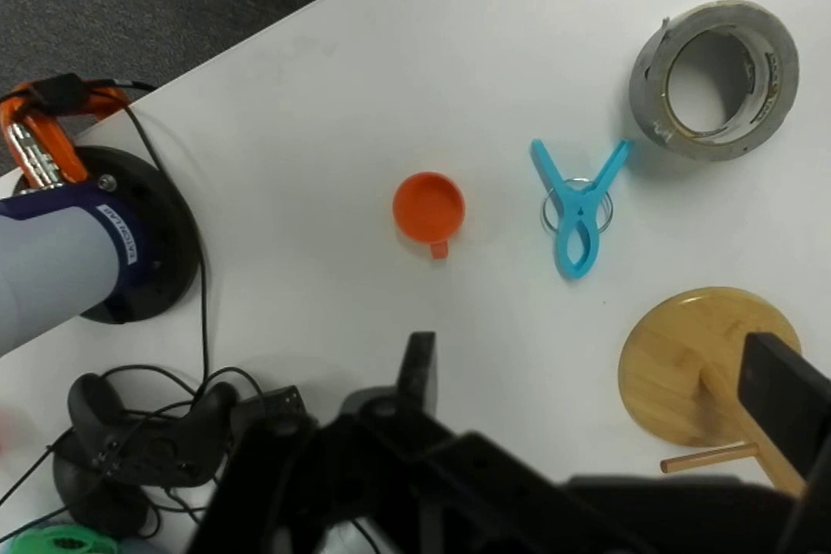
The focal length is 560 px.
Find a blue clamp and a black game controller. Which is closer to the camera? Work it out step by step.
Blue clamp: pixel (579, 202), depth ≈ 46.2 cm
Black game controller: pixel (171, 452), depth ≈ 52.3 cm
Comparison: 46.2 < 52.3
Closer: blue clamp
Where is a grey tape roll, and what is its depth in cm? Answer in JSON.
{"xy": [732, 135], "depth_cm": 40.6}
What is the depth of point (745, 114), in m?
0.425
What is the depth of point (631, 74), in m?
0.446
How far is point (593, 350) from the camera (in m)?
0.528
